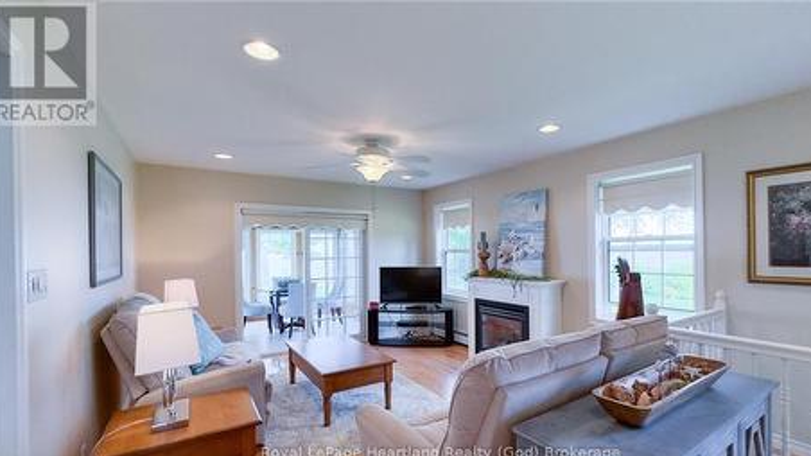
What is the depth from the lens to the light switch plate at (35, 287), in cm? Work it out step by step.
Edge pixels: (36, 269), (37, 301)
Physical size parallel to the image plane ~ 12.7 cm
Apparent size = sqrt((37 - 36)**2 + (301 - 269)**2) = 32 px
Focal length ~ 370 px
Distance from the camera = focal length * physical size / apparent size = 370 * 12.7 / 32 = 146.8 cm
